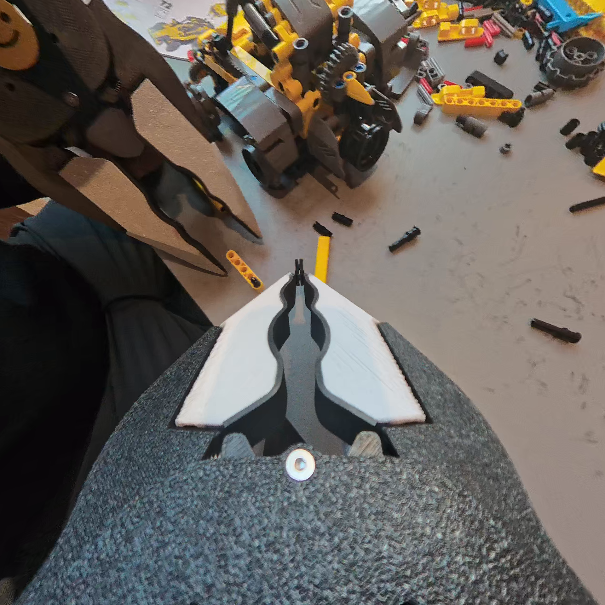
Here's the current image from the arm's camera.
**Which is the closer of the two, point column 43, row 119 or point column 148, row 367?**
Point column 43, row 119.

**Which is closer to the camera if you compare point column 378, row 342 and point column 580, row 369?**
Point column 378, row 342.

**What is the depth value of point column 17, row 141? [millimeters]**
~127 millimeters.

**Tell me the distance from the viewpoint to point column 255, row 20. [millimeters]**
~139 millimeters.

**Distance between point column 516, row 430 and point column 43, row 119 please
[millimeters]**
~308 millimeters.

